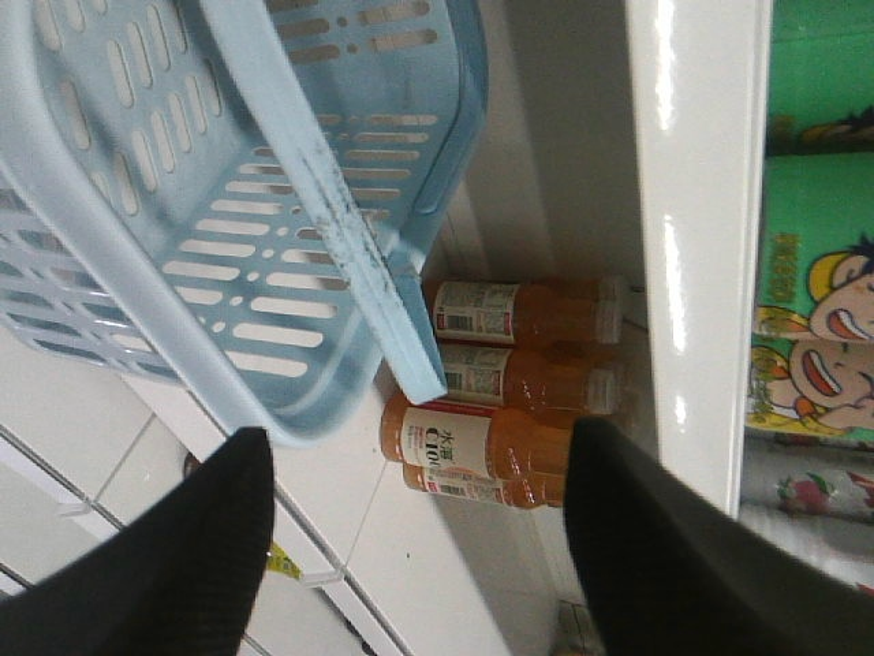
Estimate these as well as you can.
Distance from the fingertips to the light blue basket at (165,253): 30cm.
